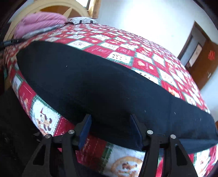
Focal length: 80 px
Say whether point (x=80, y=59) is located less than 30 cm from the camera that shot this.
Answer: yes
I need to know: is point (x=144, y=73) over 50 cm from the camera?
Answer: no
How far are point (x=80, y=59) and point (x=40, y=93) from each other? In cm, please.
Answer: 12 cm
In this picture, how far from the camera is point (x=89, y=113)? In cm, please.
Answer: 12 cm
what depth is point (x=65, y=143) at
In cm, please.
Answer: 5 cm
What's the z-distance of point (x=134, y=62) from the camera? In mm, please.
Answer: 253 mm
